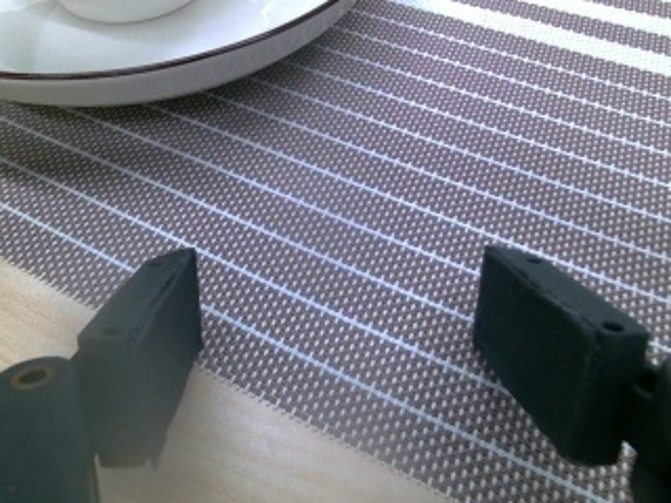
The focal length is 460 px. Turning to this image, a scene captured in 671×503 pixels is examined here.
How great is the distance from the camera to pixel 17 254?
0.372 ft

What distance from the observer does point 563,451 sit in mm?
72

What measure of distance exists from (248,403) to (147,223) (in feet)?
0.185

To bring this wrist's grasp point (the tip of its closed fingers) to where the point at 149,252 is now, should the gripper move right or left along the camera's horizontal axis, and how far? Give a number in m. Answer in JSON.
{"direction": "left", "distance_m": 0.048}

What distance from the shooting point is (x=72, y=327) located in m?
0.104

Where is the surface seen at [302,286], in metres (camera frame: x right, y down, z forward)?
(-0.008, 0.009, 0.114)

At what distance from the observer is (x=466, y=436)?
0.098 m

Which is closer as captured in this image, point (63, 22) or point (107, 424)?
point (107, 424)

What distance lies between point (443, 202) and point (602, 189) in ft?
0.151

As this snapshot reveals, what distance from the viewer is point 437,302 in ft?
0.373

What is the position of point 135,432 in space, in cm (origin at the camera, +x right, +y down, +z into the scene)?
(-2.7, 2.4, 5.9)

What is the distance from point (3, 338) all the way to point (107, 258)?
0.030 m

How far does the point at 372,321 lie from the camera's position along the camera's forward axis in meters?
0.110

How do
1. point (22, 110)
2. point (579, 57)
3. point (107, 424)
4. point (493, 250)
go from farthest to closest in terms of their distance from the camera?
1. point (579, 57)
2. point (22, 110)
3. point (493, 250)
4. point (107, 424)

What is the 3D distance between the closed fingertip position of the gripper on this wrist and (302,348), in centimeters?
1.9

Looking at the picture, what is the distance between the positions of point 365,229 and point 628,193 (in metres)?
0.075

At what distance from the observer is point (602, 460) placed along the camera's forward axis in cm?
7.1

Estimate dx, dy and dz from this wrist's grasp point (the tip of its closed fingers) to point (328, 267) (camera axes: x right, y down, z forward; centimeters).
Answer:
(-0.2, -0.2, 0.4)

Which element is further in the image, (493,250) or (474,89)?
(474,89)

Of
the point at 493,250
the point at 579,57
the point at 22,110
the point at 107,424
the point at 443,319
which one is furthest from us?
the point at 579,57

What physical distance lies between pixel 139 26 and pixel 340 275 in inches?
4.53

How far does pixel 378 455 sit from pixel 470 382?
26 millimetres

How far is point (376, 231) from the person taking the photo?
0.404 feet

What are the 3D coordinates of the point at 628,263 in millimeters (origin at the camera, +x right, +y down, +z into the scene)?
(75, 3, 123)

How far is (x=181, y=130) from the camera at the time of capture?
0.452 ft

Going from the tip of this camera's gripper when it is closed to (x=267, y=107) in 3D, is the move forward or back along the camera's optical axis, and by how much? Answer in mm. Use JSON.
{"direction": "forward", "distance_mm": 32}
